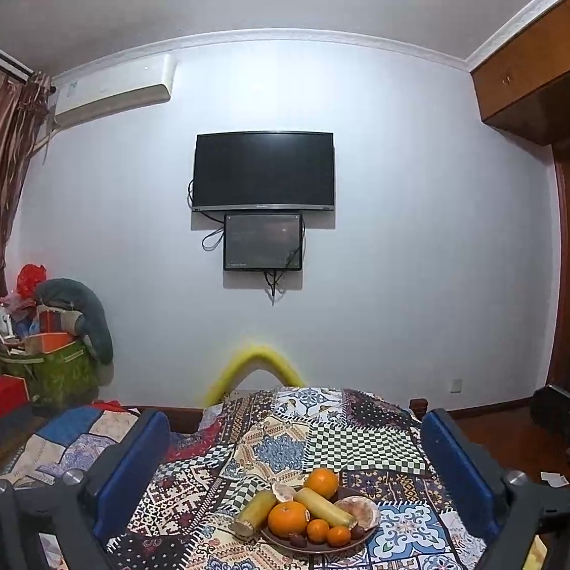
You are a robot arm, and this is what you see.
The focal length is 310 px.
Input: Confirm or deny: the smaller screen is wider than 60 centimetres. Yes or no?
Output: No.
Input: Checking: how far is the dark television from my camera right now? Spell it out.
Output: One hundred forty-four centimetres.
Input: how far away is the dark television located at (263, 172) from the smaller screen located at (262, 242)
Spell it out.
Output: Thirty-seven centimetres.
